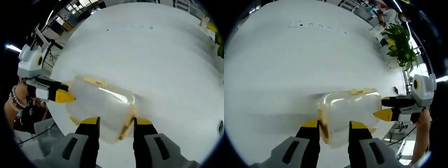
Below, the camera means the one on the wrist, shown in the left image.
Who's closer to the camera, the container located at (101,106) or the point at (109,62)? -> container located at (101,106)
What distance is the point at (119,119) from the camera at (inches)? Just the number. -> 6.3
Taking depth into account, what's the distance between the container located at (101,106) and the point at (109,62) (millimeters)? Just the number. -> 145
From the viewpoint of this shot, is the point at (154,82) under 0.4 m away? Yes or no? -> Yes
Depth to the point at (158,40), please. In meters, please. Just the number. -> 0.191
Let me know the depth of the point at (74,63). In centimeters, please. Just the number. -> 33.0
